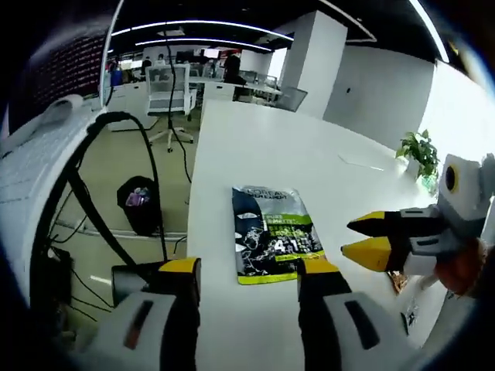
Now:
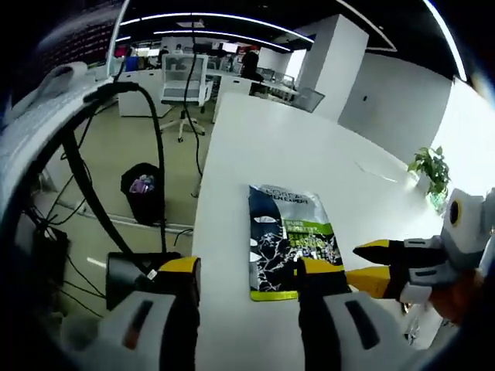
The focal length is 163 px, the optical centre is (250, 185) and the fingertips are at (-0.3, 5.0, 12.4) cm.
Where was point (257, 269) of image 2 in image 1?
[242, 257]
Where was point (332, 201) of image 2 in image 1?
[311, 194]
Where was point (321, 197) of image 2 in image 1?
[300, 192]
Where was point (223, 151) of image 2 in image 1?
[208, 160]
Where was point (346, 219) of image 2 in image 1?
[326, 210]
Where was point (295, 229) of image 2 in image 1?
[274, 221]
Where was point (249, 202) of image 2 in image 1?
[232, 202]
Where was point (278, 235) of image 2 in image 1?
[259, 228]
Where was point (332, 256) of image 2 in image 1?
[311, 243]
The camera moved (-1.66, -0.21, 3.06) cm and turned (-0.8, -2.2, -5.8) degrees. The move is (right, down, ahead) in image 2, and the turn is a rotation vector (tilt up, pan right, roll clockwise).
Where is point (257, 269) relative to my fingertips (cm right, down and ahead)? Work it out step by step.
Match in image 1: (242, 257)
Lens distortion: too large to triangulate
Depth by eye ~ 14.3 cm
Right of the camera ~ 0.7 cm
Down from the camera ~ 8.1 cm
Offset = (right, down, depth) - fingertips = (0.7, 8.1, 14.3) - (-0.3, 5.0, 12.4) = (1.0, 3.1, 1.9) cm
Is that point where the fingertips would close? no
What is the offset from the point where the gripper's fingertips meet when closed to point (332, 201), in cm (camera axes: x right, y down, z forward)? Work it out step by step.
Match in image 1: (311, 194)
Lens distortion: too large to triangulate
Depth by eye ~ 25.7 cm
Right of the camera ~ 14.2 cm
Down from the camera ~ 2.7 cm
Offset = (right, down, depth) - fingertips = (14.2, 2.7, 25.7) - (-0.3, 5.0, 12.4) = (14.5, -2.3, 13.3) cm
Is that point where the fingertips would close? no
